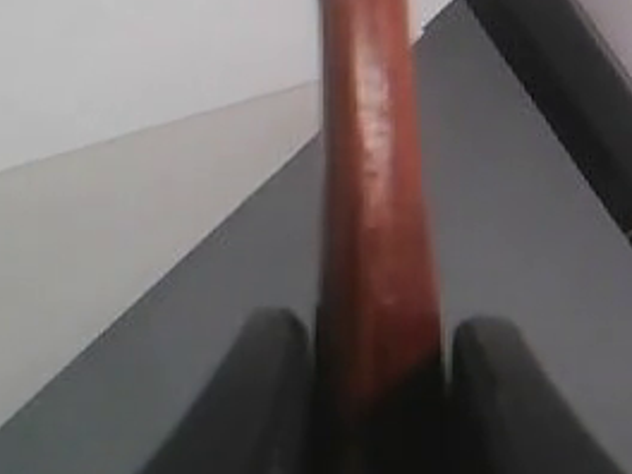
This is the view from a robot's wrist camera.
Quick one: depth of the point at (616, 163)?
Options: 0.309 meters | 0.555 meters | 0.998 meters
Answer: 0.998 meters
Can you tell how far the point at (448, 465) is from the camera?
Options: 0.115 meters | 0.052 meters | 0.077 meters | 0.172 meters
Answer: 0.115 meters
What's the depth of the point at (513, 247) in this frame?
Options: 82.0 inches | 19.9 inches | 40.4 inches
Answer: 40.4 inches
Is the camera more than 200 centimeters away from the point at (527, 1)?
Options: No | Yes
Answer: No
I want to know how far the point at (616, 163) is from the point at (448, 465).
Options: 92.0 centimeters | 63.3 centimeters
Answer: 92.0 centimeters
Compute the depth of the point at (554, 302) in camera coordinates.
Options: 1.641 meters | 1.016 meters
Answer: 1.016 meters
